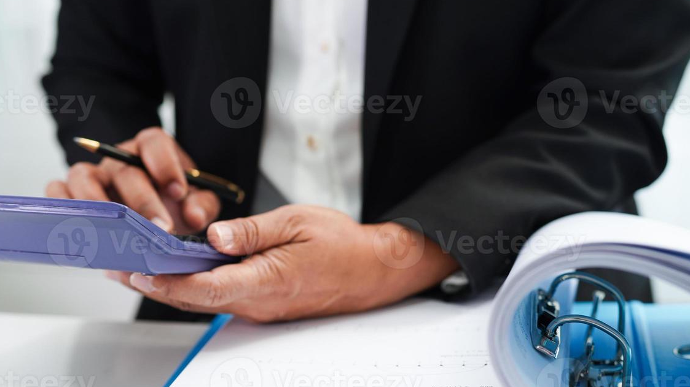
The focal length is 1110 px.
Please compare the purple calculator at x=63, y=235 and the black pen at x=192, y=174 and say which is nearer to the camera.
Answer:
purple calculator
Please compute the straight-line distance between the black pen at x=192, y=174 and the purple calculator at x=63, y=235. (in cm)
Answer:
21.3
